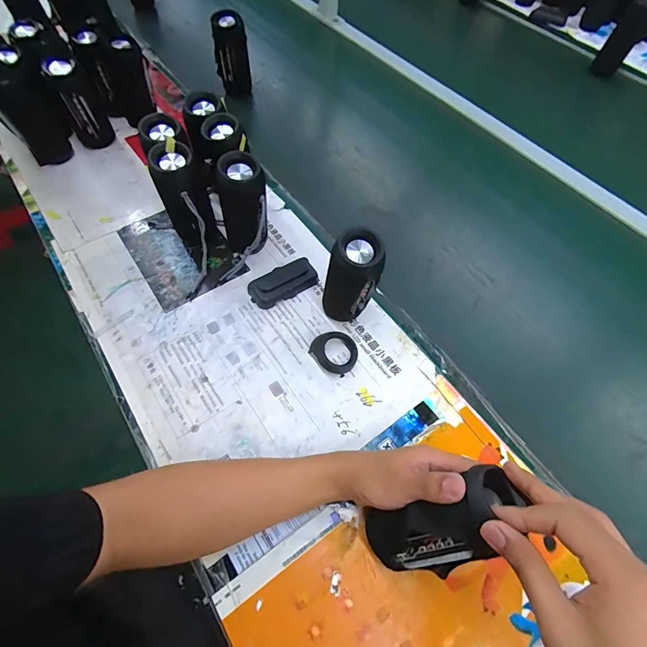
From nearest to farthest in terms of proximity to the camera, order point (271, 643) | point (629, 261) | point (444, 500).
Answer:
point (444, 500)
point (271, 643)
point (629, 261)

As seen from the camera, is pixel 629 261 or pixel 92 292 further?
pixel 629 261

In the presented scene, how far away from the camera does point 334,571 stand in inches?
15.22

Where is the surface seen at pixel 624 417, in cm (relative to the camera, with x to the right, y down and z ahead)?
(41.9, 13.1, 50.2)

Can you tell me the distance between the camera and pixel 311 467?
380mm

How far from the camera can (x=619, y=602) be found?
0.20m

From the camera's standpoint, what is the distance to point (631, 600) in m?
0.20

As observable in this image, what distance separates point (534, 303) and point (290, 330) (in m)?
0.41

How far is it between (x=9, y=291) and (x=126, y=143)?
37.74 inches

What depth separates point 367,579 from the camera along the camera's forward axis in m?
0.39

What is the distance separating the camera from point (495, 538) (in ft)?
0.88

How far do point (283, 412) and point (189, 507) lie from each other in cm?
15.6

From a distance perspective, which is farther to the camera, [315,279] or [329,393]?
[315,279]

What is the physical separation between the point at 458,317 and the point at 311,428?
306mm

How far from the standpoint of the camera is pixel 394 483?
1.102 ft

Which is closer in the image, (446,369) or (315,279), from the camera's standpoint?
(446,369)

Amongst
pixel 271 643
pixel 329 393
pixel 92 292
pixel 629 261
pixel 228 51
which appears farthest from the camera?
pixel 228 51

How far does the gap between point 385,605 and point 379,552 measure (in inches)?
2.59

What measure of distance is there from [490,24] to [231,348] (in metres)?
1.38

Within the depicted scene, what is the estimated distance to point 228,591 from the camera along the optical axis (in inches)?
14.79

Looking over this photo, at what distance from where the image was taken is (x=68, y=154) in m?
0.70

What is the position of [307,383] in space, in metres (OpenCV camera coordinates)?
(-0.022, 0.081, 0.493)

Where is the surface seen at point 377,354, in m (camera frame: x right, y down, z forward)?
(0.078, 0.045, 0.518)
